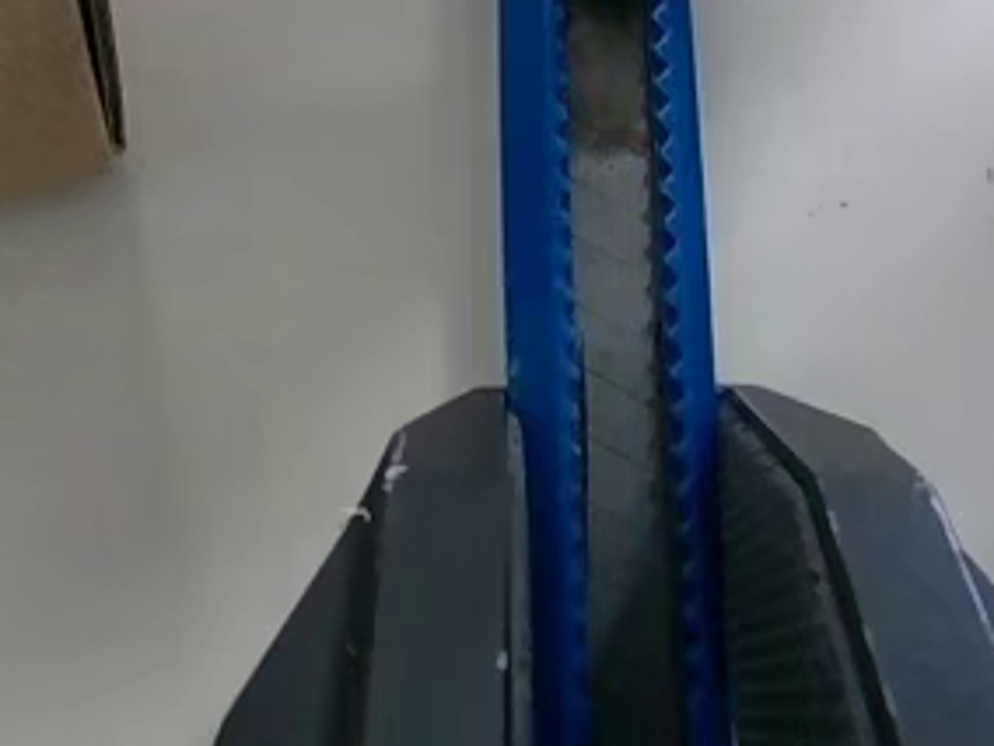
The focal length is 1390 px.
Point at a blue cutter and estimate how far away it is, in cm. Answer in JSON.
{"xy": [600, 169], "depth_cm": 10.2}
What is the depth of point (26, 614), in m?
0.10
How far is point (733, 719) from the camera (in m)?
0.09
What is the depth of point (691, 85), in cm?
10.4
